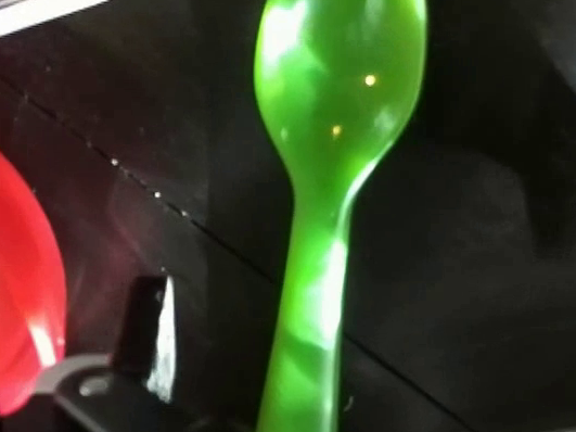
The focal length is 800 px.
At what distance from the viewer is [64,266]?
0.191 meters

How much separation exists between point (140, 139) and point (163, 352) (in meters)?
0.059

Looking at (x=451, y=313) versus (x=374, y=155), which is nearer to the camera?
(x=374, y=155)

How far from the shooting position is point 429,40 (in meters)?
0.164

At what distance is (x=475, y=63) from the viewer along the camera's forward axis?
0.166m

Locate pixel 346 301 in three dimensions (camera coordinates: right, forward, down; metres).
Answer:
(0.014, 0.192, 0.020)

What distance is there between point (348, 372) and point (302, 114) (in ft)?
0.246

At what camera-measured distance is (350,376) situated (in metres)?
0.202

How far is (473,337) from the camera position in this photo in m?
0.195

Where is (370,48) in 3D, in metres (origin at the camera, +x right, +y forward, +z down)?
(0.015, 0.150, -0.032)

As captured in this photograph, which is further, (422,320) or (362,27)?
(422,320)

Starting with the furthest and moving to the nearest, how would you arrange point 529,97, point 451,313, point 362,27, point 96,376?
point 451,313, point 529,97, point 362,27, point 96,376

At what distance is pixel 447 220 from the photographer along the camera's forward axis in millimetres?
182

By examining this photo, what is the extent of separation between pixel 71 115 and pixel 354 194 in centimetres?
6.5

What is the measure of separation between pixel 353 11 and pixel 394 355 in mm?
90

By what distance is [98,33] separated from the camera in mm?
165

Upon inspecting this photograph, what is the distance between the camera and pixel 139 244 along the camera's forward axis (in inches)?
7.37
